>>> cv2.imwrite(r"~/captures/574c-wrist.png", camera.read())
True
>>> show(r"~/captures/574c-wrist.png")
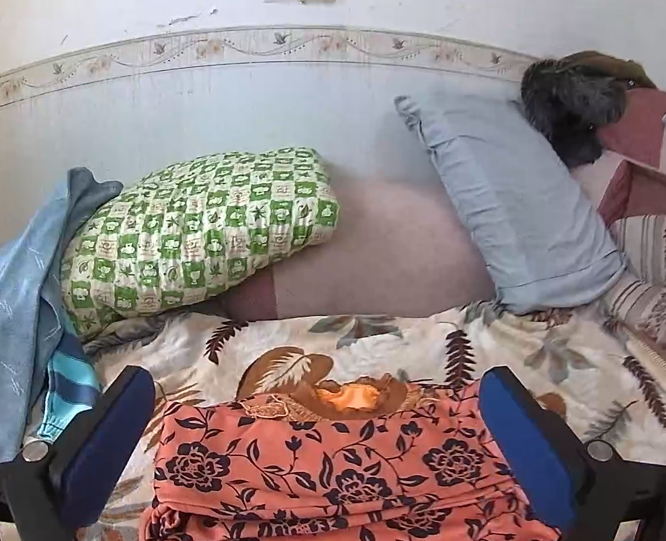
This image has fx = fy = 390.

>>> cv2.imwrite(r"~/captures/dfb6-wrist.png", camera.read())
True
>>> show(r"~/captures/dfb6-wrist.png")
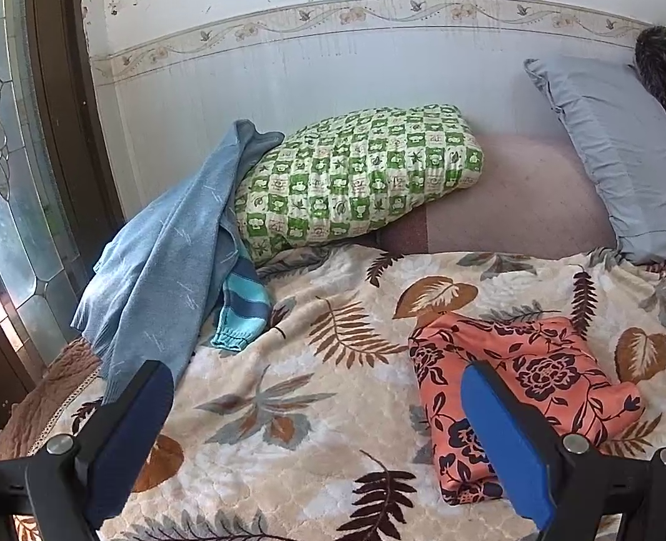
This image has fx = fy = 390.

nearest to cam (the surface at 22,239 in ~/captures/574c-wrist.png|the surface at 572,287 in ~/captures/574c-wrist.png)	surface at 22,239 in ~/captures/574c-wrist.png
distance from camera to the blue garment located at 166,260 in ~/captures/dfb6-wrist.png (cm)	61
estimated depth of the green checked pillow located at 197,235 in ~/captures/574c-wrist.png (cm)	59
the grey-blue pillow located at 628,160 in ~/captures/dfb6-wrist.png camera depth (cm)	60
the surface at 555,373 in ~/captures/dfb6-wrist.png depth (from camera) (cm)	38
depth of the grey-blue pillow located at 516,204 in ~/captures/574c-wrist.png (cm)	70
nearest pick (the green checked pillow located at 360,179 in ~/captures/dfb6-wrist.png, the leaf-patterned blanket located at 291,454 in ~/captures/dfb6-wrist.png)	leaf-patterned blanket
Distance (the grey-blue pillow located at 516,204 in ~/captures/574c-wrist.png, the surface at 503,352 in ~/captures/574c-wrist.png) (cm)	29
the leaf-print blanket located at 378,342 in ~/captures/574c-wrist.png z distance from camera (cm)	64
